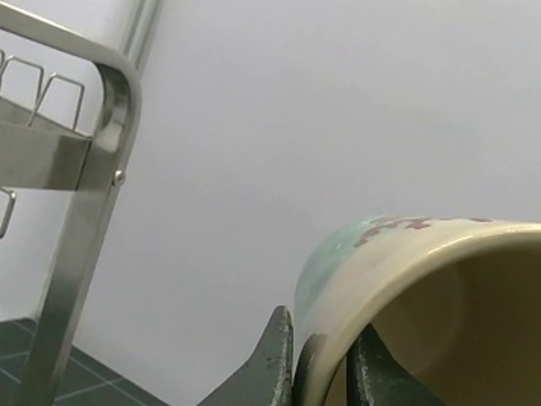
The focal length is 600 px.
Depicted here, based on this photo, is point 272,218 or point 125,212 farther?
point 125,212

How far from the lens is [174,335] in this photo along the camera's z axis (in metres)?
0.89

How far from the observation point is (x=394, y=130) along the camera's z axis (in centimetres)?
76.7

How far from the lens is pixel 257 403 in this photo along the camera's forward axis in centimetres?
9.0

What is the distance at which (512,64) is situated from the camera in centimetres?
70.9

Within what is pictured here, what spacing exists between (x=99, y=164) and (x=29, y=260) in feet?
2.20

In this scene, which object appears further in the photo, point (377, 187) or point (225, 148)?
point (225, 148)

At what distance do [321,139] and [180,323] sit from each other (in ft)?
1.11

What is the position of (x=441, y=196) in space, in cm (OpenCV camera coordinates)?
(21.5, -0.8, 73.5)

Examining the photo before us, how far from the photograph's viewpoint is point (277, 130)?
83.7cm

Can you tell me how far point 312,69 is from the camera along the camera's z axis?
82.1cm

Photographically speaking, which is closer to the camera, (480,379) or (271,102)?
(480,379)

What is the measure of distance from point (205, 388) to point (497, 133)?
1.755ft

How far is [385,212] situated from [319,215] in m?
0.09

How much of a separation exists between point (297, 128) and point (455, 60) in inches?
8.82

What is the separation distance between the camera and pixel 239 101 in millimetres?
864

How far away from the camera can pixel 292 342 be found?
0.13m

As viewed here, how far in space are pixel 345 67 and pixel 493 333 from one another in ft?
2.14

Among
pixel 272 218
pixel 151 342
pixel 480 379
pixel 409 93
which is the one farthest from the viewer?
pixel 151 342

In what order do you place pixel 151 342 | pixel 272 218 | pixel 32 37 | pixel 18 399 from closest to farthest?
pixel 32 37, pixel 18 399, pixel 272 218, pixel 151 342

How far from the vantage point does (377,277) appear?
11.3 cm

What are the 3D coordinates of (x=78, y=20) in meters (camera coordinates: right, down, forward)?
(-0.257, -0.245, 0.866)

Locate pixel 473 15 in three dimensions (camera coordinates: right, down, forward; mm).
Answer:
(251, -230, 733)
